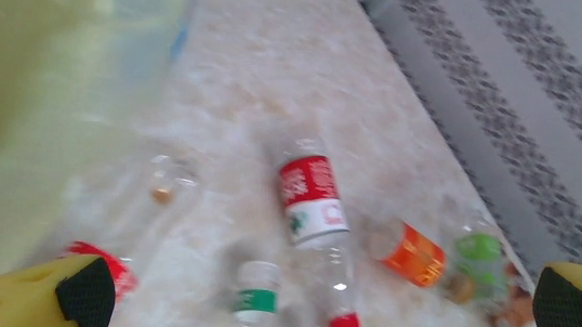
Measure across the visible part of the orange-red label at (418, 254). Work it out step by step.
Real size ≈ 5.4 cm
Edges: (404, 276), (429, 239)
Size in the image = √((429 - 404)² + (276 - 239)²) = 45 px
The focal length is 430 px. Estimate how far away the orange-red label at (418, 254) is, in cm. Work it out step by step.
Depth = focal length × real size / size in the image = 430 × 5.4 / 45 = 51.6 cm
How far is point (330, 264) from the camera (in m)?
0.484
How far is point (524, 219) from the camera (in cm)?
78.4
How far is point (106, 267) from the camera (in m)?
0.092
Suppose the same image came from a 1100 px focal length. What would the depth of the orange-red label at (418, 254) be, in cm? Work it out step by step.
Depth = focal length × real size / size in the image = 1100 × 5.4 / 45 = 132.0 cm
